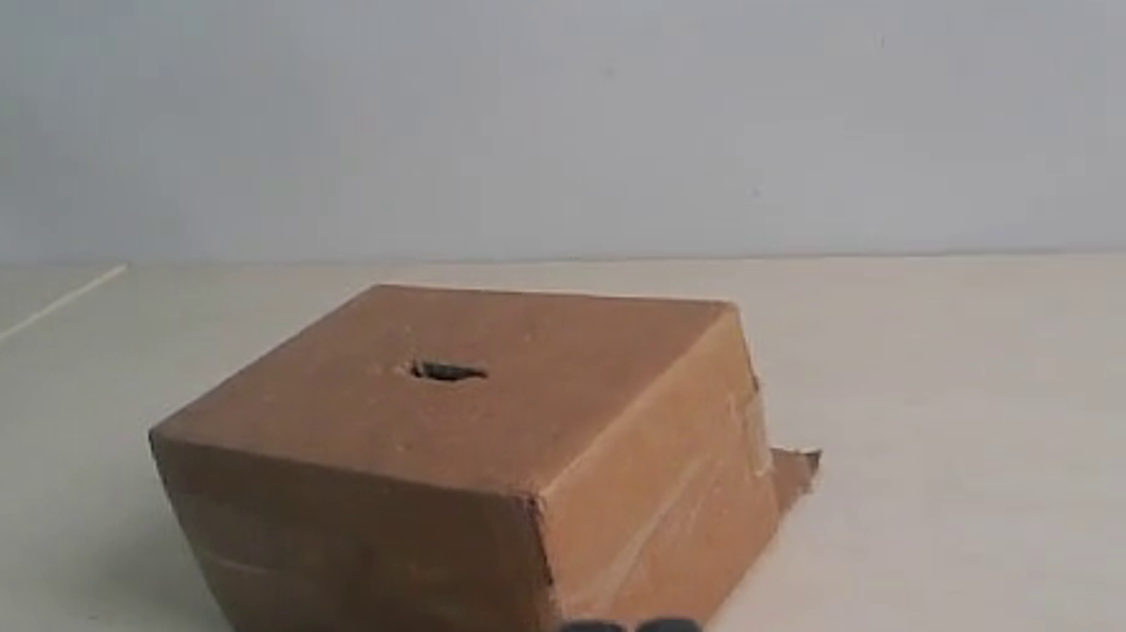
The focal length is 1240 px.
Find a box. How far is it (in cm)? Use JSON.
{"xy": [452, 474], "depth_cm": 39.7}
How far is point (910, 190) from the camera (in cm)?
72.2
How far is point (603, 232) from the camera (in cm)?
84.4
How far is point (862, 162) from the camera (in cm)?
72.6
